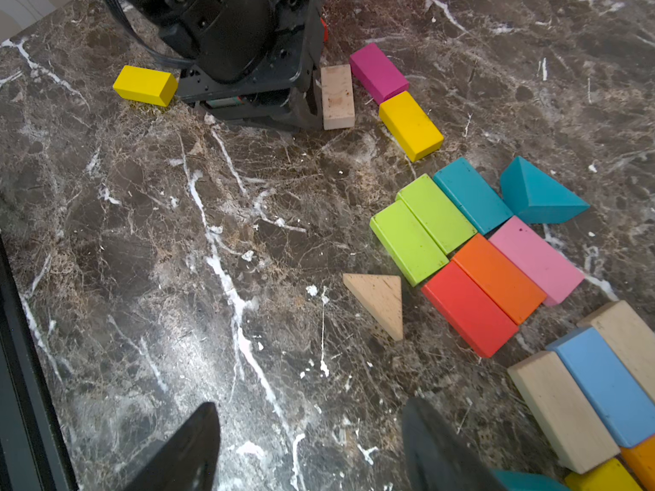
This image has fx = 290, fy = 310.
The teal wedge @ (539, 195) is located twenty-two centimetres from the end effector's fingertips.
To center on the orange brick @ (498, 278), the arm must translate right.
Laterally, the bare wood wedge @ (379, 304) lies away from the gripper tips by four centimetres to the right.
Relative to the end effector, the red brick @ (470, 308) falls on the right.
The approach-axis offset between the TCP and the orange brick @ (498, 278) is twelve centimetres.
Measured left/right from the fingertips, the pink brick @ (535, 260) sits sixteen centimetres to the right.
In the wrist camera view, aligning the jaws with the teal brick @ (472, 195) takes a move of twelve centimetres to the right and two centimetres up.
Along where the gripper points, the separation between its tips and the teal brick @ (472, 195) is sixteen centimetres.
